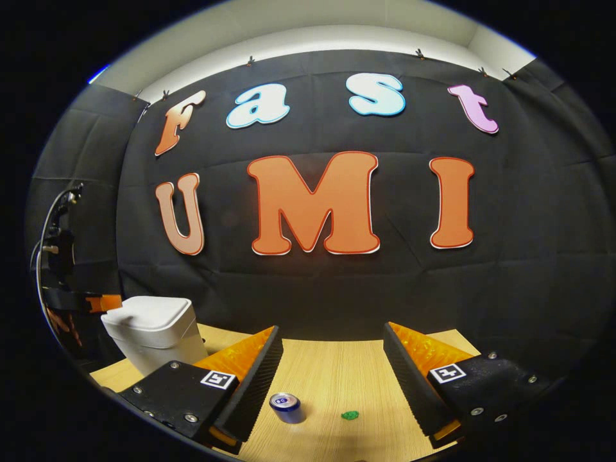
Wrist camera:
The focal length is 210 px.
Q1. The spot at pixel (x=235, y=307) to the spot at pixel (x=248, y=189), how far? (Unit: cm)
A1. ~42.6 cm

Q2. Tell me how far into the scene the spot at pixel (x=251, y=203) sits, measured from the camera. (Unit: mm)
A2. ~541 mm

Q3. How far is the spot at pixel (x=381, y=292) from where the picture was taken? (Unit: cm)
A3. ~50.7 cm

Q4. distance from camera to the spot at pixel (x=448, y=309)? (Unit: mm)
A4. ~481 mm

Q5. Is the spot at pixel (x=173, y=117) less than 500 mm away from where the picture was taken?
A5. No

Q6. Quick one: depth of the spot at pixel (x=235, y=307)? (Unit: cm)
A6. ~61.0 cm

